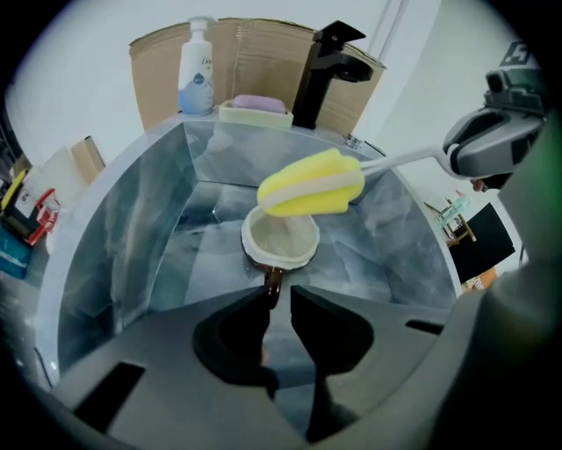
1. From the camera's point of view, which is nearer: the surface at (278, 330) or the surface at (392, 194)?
The surface at (278, 330)
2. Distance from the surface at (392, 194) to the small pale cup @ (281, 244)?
Roughly 25.5 centimetres
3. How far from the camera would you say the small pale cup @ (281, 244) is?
Roughly 16.9 centimetres
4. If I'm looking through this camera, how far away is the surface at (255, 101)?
Roughly 16.9 centimetres
